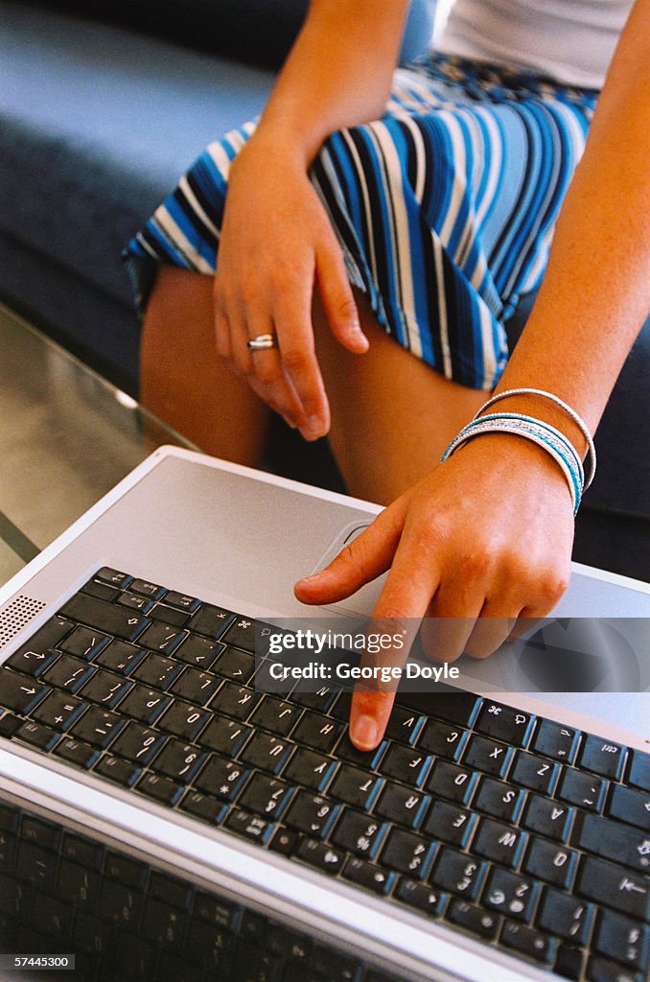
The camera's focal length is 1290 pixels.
* **the silver bangle bracelet at pixel (x=562, y=407) longest dimension:** 0.066 metres
* **the blue striped skirt at pixel (x=419, y=206) vs the silver bangle bracelet at pixel (x=562, y=407) closest:** the silver bangle bracelet
* **range the blue striped skirt at pixel (x=419, y=206) to the silver bangle bracelet at pixel (x=562, y=407):** 0.278 metres
